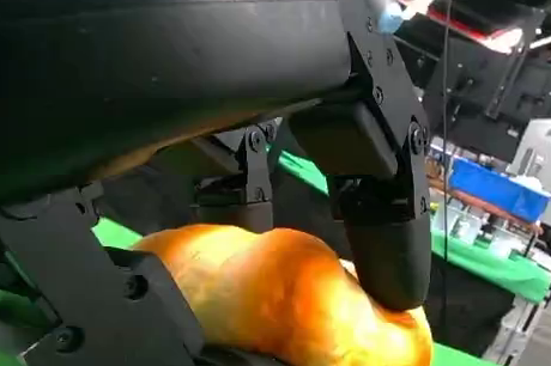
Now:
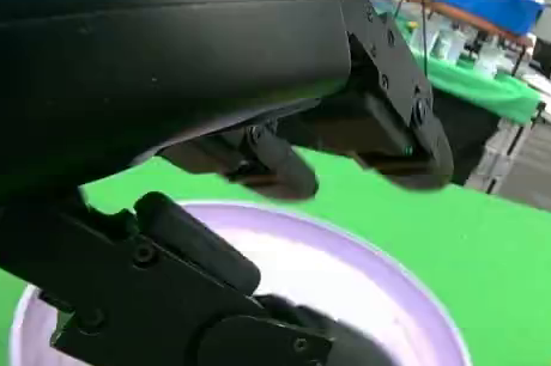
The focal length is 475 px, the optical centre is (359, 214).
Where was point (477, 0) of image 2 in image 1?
[491, 192]
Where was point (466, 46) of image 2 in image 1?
[481, 228]
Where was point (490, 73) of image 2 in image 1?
[504, 253]
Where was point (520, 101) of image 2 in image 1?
[533, 280]
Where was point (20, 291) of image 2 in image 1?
out of view
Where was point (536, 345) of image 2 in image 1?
out of view
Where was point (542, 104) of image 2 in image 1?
out of view
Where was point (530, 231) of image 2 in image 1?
out of view
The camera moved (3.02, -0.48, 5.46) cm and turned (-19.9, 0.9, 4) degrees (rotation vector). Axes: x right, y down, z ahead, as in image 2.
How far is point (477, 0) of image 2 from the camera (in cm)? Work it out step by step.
Same point in image 1: (491, 192)
Lens distortion: small
Corrected for the turn = (491, 192) rotated by (19.9, -0.9, -4) degrees = (486, 7)
Disparity in x = 486 - 477 = 9 px, too small to triangulate
Depth by eye ~ 97.3 cm
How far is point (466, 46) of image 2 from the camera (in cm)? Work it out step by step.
Same point in image 1: (481, 228)
Lens distortion: small
Corrected for the turn = (481, 228) rotated by (19.9, -0.9, -4) degrees = (474, 49)
Disparity in x = 474 - 466 = 8 px, too small to triangulate
Depth by eye ~ 97.4 cm
